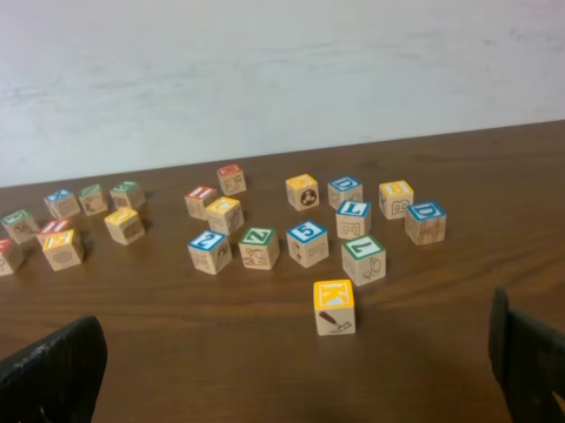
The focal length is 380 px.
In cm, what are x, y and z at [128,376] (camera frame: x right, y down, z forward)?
(-11.8, 12.7, 29.5)

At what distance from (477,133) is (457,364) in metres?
0.433

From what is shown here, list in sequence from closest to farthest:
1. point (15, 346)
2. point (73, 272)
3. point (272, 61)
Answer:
point (15, 346) < point (73, 272) < point (272, 61)

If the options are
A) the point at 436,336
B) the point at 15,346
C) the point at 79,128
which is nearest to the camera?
the point at 436,336

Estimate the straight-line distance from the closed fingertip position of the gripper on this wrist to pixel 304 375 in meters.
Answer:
0.198

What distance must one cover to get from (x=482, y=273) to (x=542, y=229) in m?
0.096

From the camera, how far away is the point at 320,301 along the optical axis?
0.291m

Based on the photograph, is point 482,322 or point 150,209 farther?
point 150,209

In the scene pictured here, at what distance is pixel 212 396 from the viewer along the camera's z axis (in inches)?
10.66

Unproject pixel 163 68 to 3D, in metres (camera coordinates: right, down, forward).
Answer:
(-0.173, -0.208, 0.556)

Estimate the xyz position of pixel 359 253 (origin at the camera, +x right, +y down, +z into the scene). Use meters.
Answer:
(0.068, 0.037, 0.334)

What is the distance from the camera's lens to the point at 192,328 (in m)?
0.327

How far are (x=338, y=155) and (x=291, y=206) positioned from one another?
0.501ft

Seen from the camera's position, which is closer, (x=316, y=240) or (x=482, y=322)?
(x=482, y=322)

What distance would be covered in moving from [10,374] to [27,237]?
0.507 meters

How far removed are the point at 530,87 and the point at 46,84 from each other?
0.722m

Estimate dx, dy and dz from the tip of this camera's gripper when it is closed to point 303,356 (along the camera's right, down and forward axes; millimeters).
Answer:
(14, 75, 193)

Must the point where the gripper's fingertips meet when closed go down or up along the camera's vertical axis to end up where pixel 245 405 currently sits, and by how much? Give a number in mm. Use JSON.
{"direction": "down", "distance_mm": 99}

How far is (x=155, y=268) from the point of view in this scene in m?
0.406

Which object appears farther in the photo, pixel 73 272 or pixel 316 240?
pixel 73 272

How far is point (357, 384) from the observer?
0.262 metres

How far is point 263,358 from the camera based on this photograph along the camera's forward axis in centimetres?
29.1

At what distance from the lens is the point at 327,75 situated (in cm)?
55.6

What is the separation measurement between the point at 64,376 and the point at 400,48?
0.569 m

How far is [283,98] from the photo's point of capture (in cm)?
57.5

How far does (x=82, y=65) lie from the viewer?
0.555 m

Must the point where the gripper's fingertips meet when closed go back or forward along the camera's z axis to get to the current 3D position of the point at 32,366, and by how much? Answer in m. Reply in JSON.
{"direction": "back", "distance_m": 0.023}
